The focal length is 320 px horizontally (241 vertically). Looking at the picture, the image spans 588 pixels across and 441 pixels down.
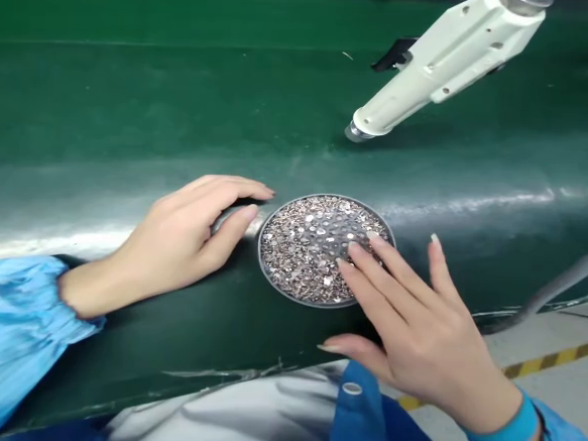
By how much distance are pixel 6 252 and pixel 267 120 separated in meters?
0.248

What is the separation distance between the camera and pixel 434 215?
324mm

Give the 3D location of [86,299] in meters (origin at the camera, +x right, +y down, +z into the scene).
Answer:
(-0.123, 0.060, 0.210)

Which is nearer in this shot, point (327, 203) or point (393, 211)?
point (327, 203)

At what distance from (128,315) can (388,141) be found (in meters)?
0.307

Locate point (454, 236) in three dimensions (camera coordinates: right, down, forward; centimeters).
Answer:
(15.7, 1.7, 32.4)

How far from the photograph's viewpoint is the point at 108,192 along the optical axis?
262mm

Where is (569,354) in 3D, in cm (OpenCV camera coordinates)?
(100.6, 62.6, 132.8)

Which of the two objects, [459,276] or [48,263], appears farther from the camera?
[459,276]

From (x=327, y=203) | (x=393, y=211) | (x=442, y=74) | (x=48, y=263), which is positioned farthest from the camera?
(x=393, y=211)

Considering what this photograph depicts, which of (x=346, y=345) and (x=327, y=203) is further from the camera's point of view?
(x=327, y=203)

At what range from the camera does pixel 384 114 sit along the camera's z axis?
0.216 metres

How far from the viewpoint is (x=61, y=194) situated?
0.837ft

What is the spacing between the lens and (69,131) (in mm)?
258

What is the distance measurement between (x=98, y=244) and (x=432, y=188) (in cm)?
31.0

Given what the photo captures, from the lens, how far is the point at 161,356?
0.264m

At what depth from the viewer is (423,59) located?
0.157 meters

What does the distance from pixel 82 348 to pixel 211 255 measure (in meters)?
0.132

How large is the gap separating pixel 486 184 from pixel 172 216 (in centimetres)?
31.8

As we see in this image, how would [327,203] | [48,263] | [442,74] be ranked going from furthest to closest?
[327,203] > [48,263] > [442,74]

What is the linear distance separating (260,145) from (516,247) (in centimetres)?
29.2

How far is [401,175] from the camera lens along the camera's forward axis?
1.058ft

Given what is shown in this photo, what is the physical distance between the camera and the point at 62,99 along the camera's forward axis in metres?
0.259
